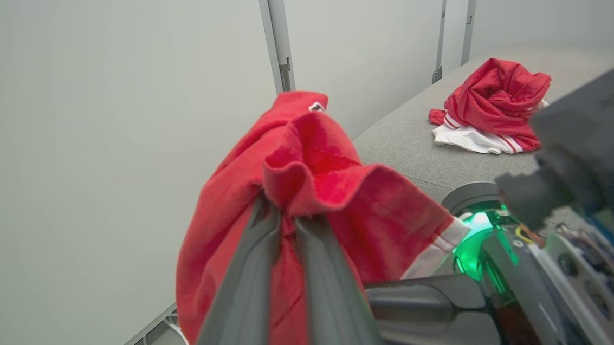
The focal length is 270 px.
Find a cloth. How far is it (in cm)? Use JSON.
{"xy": [490, 106], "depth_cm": 41.7}
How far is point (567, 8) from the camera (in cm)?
93.8
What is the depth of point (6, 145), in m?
0.35
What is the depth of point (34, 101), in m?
0.36
